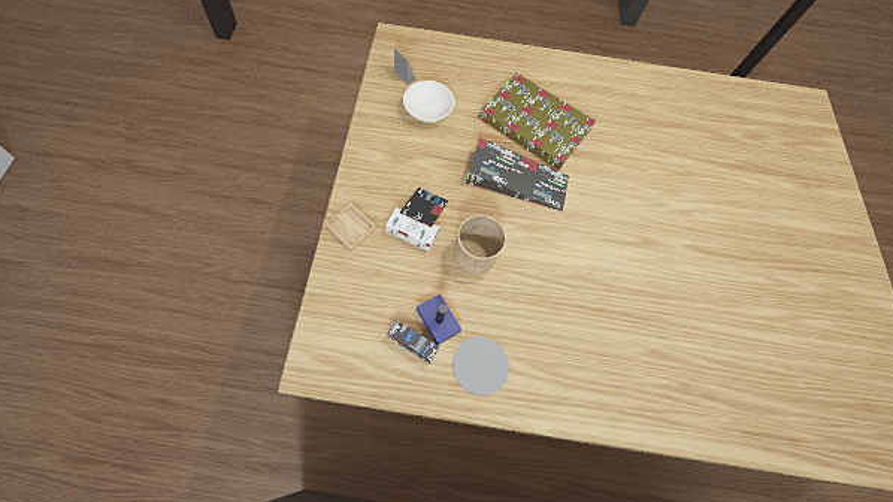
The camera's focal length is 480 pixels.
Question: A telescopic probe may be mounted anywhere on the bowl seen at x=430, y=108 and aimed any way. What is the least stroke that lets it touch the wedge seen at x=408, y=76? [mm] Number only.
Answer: 29

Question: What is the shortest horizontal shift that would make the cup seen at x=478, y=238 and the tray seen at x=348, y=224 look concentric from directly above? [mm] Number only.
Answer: 237

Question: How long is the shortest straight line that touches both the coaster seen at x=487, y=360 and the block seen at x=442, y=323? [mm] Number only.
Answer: 17

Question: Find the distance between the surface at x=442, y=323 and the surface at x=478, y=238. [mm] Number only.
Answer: 183

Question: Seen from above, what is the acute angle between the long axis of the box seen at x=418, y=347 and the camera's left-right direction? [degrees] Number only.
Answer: 31

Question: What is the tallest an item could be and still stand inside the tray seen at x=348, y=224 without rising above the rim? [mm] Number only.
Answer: 8

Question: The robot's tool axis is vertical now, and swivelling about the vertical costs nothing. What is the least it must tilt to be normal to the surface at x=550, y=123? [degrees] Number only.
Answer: 0

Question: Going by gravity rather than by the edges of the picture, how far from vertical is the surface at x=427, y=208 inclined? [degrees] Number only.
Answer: 68

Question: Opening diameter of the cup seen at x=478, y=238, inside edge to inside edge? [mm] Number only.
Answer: 79

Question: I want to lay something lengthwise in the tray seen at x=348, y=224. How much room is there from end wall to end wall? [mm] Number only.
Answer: 62

